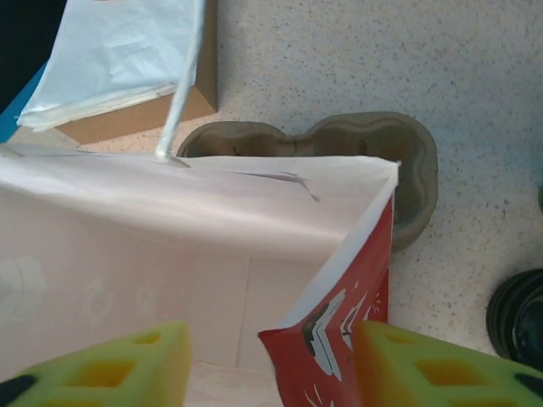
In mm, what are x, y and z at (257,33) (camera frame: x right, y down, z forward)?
(-18, -223, 462)

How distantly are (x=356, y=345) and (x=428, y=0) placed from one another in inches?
17.42

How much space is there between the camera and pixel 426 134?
26.5 centimetres

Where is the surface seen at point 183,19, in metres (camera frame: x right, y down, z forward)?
(-0.111, -0.232, 0.444)

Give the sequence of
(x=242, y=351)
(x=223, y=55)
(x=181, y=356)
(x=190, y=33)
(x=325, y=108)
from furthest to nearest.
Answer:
(x=223, y=55) → (x=190, y=33) → (x=325, y=108) → (x=242, y=351) → (x=181, y=356)

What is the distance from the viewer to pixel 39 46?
22.48 inches

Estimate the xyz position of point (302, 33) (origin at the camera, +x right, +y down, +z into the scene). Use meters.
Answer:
(0.039, -0.211, 0.441)

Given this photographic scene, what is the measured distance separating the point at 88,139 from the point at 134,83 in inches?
4.46

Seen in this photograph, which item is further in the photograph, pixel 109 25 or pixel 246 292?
pixel 109 25

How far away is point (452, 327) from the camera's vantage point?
0.297 meters

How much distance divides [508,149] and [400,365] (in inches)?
13.34

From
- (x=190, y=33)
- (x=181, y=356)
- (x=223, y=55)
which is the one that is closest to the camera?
(x=181, y=356)

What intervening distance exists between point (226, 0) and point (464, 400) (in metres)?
0.552

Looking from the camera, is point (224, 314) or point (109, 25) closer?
point (224, 314)

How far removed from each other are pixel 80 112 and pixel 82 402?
43.1 cm

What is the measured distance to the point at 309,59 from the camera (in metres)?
0.425

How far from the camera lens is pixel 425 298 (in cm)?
31.0

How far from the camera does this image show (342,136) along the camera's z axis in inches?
11.42

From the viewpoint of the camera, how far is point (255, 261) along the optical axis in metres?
0.334

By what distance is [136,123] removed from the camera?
0.441 metres

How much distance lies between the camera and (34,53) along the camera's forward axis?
57.2cm

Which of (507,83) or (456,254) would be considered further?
(507,83)

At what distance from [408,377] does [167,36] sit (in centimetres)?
47.3
